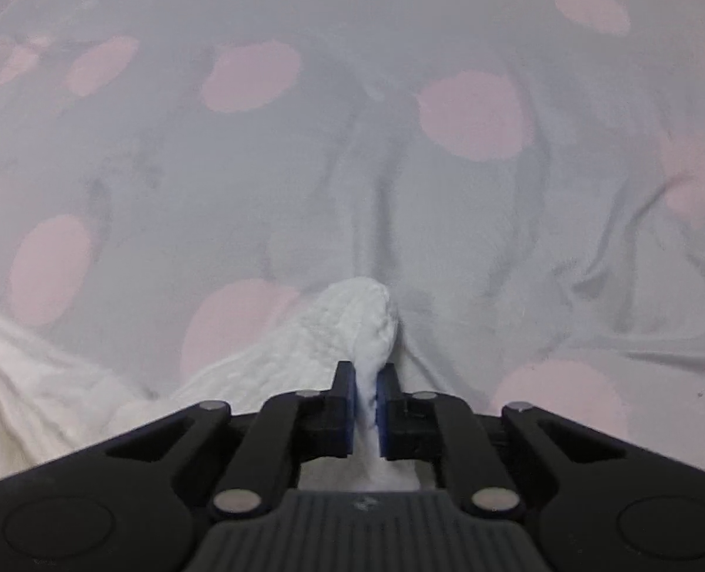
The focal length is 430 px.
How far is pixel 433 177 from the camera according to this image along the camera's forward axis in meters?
0.217

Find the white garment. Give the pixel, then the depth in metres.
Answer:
(311, 344), 0.163 metres

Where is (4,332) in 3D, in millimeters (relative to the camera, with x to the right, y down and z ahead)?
(-211, 31, 203)

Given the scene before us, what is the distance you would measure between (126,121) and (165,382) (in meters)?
0.183

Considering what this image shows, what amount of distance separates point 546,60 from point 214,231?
0.777 ft

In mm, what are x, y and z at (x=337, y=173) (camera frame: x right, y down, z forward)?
(-8, -58, 223)

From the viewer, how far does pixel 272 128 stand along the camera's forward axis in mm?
240

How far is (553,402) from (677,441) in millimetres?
72

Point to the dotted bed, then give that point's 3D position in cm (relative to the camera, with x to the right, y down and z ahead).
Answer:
[375, 155], at (1.2, -6.9, 22.5)

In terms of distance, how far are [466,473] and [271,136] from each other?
0.217m

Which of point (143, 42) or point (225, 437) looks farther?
point (143, 42)

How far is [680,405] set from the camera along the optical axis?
16.1 centimetres

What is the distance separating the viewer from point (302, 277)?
205 mm

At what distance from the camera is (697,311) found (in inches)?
6.90

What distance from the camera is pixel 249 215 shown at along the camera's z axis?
0.721 feet

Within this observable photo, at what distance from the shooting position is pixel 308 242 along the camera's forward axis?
21.1 centimetres

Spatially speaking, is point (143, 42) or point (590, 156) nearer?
point (590, 156)

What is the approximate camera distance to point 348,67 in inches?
9.99
